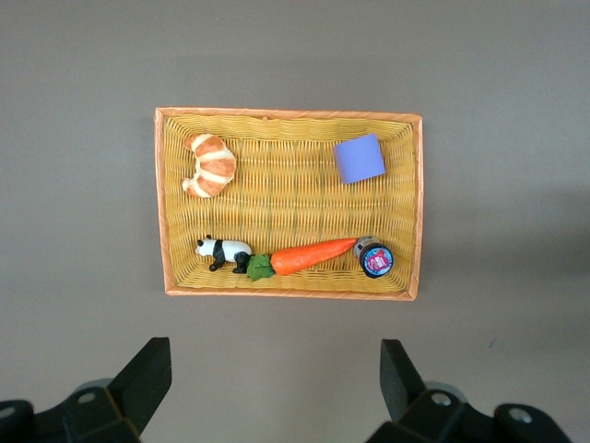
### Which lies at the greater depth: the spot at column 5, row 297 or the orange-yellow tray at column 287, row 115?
the spot at column 5, row 297

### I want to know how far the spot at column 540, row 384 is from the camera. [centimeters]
65 cm

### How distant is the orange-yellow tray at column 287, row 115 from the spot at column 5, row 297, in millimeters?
577 mm

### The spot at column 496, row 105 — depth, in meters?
0.58 m

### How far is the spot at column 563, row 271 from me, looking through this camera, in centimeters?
62 cm

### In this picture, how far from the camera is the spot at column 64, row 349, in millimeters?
630 mm

